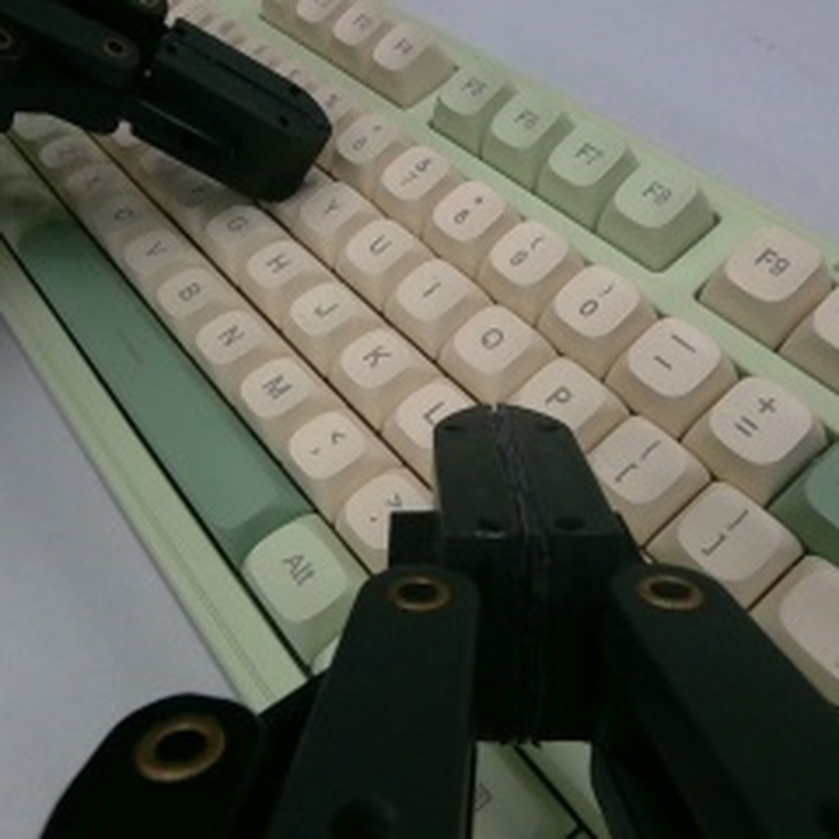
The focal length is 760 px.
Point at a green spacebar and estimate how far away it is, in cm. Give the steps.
Position in the image: (235, 487)
Endpoints: (121, 405), (186, 357)
Size in the image = sqrt((186 - 121)**2 + (405 - 357)**2) = 81 px
Real size ~ 1.7 cm
Distance from the camera = focal length * real size / size in the image = 760 * 1.7 / 81 = 16.0 cm
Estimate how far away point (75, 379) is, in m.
0.174
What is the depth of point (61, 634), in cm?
16.5
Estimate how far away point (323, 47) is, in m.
0.217
